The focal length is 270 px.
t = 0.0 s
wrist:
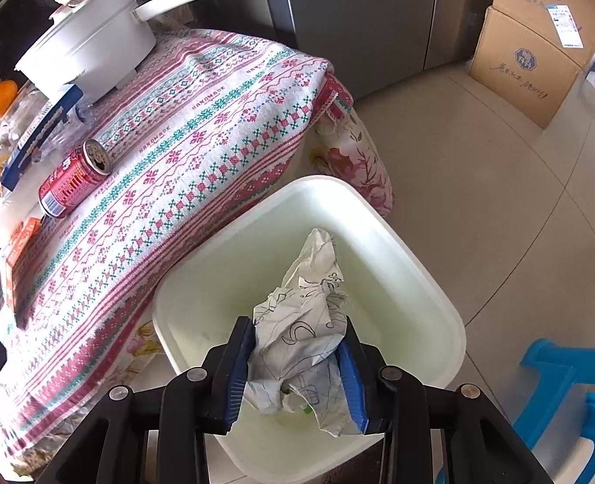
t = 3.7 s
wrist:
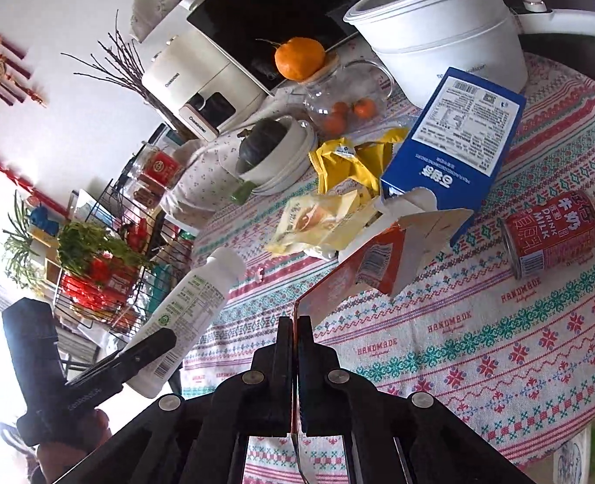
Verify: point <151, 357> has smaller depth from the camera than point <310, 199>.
Yes.
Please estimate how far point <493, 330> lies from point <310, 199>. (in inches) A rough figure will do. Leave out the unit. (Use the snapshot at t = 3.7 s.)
11
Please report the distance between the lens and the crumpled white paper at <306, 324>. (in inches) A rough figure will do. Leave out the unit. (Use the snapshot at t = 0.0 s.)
4
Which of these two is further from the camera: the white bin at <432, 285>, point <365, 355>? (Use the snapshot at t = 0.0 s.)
white bin at <432, 285>
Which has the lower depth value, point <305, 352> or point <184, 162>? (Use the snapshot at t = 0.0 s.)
point <305, 352>
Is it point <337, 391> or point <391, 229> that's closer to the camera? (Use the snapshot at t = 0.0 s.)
point <337, 391>
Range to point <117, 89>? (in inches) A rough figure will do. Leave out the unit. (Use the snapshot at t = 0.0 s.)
12
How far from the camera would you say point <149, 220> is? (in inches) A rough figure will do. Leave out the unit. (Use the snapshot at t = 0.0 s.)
8
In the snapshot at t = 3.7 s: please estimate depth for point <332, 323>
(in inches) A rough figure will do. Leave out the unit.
11
